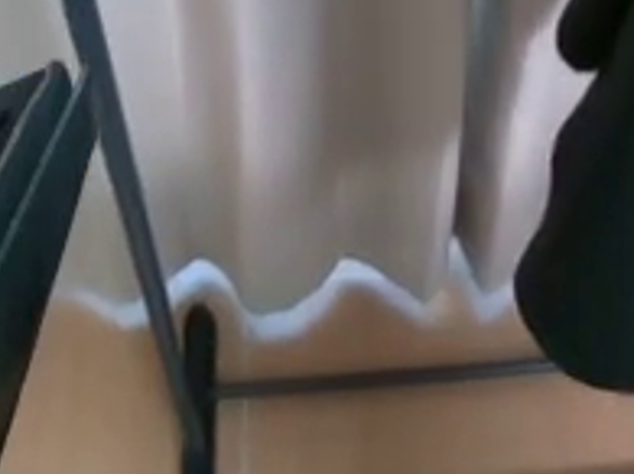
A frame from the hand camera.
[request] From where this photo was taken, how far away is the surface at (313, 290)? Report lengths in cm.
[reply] 142.0 cm
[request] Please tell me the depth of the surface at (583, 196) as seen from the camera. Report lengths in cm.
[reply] 57.5 cm
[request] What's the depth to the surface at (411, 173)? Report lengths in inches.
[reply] 47.5 in
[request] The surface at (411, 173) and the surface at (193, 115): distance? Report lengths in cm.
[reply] 25.3 cm
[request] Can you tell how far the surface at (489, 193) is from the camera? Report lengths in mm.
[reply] 1225 mm
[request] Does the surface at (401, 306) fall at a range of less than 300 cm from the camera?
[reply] yes
